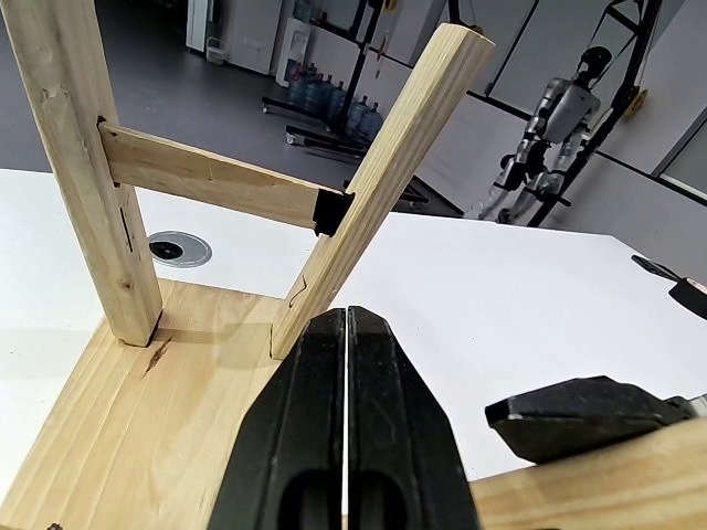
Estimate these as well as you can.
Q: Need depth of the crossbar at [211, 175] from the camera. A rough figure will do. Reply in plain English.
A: Measured from the camera, the crossbar at [211, 175] is 6 in away.
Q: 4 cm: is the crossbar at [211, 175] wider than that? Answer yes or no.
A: no
